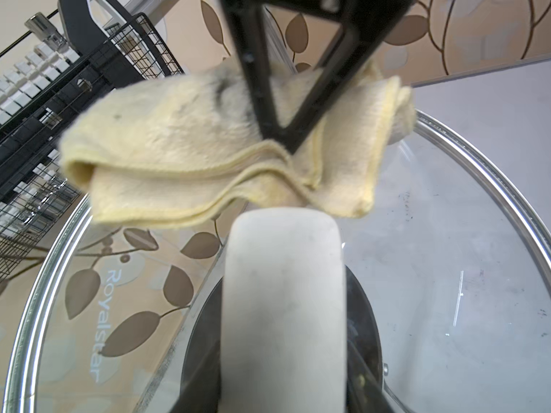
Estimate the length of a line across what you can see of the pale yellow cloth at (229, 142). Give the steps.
True size ~ 16.8 cm
Opposite edges: (60, 152), (409, 132)
Size in pixels = sqrt((409 - 60)**2 + (152 - 132)**2) = 350 px
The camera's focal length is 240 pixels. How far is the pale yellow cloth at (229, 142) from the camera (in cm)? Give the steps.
Distance from the camera = focal length * true size / size in pixels = 240 * 16.8 / 350 = 11.5 cm
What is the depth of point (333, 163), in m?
0.12
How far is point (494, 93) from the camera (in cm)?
43.0
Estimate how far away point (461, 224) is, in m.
0.35
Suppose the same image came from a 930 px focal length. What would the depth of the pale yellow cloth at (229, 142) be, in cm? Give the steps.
Distance from the camera = focal length * true size / size in pixels = 930 * 16.8 / 350 = 44.6 cm
